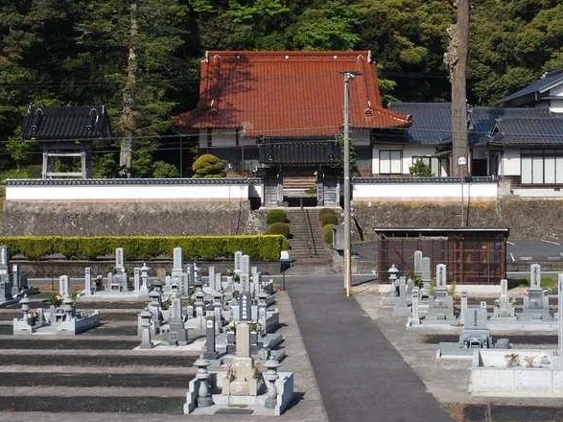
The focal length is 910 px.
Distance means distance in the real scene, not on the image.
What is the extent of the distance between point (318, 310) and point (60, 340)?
7.72 metres

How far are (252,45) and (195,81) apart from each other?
5.93m

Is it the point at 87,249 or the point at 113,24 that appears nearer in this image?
the point at 87,249

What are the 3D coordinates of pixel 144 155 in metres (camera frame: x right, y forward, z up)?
(-6.93, 46.44, 2.79)

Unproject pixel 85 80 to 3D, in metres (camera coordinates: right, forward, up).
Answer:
(-10.73, 50.52, 7.19)

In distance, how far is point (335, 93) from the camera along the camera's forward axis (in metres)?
50.6

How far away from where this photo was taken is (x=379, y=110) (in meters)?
47.7

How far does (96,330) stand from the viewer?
78.6 feet

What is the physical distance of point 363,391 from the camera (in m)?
16.8

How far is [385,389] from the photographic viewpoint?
55.4 ft

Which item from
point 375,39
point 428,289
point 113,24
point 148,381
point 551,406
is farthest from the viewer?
point 375,39

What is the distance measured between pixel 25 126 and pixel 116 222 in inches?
222

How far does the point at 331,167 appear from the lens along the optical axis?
140 feet

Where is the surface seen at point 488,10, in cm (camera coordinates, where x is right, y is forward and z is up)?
(1447, 6315, 1404)

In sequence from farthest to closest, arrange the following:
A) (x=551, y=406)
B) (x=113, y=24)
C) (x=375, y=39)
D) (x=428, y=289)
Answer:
(x=375, y=39) → (x=113, y=24) → (x=428, y=289) → (x=551, y=406)

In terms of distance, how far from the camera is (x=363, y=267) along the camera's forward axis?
34.8m

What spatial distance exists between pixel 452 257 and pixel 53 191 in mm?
19529

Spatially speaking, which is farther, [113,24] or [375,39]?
[375,39]

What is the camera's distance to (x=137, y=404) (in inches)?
641

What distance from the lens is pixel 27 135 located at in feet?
128

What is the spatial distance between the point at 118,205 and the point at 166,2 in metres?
12.8

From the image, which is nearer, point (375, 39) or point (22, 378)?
point (22, 378)

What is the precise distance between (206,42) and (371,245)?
20202 mm
